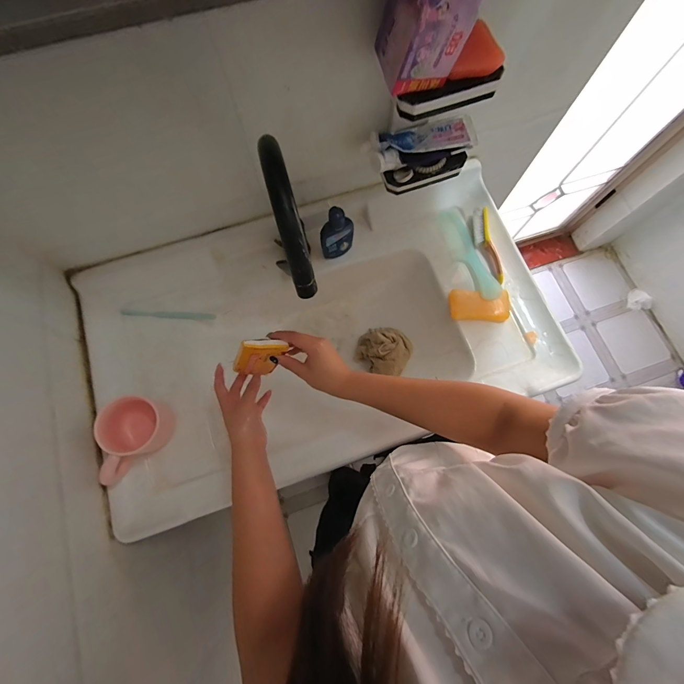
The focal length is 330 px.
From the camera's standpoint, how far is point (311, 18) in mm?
359

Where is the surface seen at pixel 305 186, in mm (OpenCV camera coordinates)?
(-65, -275, 580)

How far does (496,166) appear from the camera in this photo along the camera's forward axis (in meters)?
0.690

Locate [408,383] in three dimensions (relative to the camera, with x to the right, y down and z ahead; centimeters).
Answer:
(8.4, 5.2, 41.7)

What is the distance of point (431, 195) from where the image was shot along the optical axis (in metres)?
0.665

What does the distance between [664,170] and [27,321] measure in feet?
6.175

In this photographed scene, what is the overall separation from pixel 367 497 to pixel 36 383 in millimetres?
476

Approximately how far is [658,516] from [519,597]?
7.9 cm

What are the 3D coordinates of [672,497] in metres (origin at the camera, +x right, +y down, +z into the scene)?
(0.162, 0.076, 0.160)

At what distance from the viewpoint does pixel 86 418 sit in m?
0.518

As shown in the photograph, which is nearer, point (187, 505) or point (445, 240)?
point (187, 505)

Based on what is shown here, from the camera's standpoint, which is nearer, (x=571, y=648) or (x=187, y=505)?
(x=571, y=648)

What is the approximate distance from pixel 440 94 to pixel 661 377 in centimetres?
170.9

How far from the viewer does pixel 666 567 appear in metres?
0.141

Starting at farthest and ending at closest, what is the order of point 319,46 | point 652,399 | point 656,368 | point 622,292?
point 622,292 > point 656,368 > point 319,46 > point 652,399

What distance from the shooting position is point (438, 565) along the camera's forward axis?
205mm

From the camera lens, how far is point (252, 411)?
18.07 inches

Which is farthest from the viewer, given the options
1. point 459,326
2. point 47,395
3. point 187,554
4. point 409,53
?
point 187,554

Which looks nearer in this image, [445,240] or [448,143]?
[448,143]

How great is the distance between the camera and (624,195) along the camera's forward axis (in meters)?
1.320

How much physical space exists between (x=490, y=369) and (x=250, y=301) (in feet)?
1.550

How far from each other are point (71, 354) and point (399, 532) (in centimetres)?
57.8

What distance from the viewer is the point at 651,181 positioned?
124.4 cm
